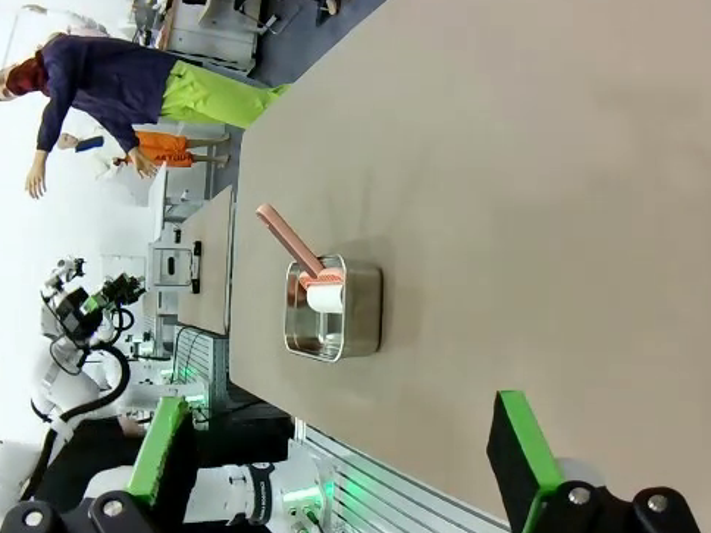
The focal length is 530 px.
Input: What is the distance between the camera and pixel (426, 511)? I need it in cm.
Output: 74.7 cm.
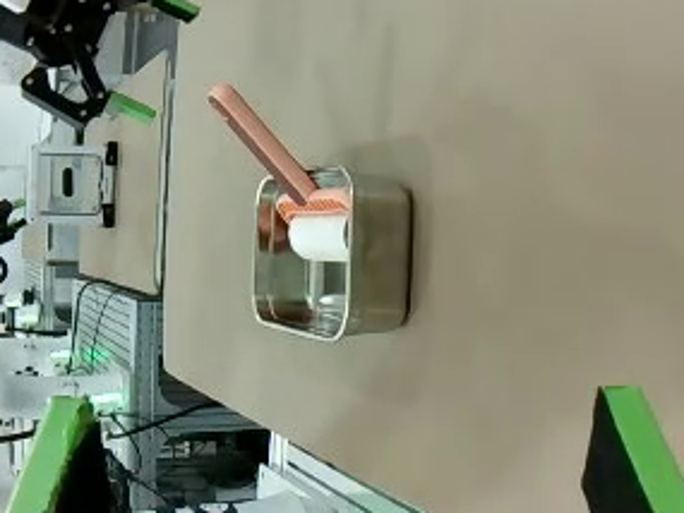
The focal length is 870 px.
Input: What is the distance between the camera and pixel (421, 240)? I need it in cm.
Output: 61.7 cm.
